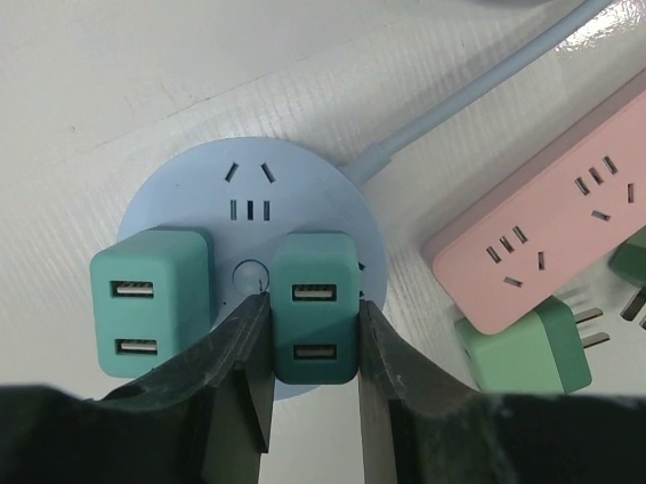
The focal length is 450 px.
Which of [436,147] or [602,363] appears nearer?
[436,147]

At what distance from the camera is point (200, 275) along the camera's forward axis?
14.9cm

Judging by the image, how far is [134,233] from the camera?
0.559ft

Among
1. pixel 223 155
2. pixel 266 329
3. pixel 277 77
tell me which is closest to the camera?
pixel 266 329

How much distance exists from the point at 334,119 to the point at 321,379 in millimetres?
132

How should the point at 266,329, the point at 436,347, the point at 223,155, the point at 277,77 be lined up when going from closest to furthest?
1. the point at 266,329
2. the point at 223,155
3. the point at 277,77
4. the point at 436,347

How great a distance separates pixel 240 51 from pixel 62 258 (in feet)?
0.39

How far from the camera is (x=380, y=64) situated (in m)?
0.18

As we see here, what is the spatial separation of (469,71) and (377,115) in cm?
4.1

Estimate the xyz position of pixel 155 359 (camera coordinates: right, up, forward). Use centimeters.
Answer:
(-5.2, -3.6, 13.8)

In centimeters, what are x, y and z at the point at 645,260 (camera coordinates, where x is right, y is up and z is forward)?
(13.1, -0.8, 17.7)

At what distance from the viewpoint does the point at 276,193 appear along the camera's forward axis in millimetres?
164

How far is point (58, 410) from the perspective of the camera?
0.03 m

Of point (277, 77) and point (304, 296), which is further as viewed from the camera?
point (277, 77)

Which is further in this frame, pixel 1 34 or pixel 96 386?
pixel 96 386

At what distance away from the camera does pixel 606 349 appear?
8.16 inches

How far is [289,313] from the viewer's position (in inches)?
4.95

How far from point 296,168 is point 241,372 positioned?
94mm

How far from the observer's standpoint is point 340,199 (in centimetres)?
16.7

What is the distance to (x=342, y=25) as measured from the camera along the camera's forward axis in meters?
0.18

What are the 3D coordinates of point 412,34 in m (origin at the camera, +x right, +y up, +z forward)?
(0.036, 0.083, 0.180)

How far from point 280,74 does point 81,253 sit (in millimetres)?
117

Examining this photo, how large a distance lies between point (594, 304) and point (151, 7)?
0.23 m
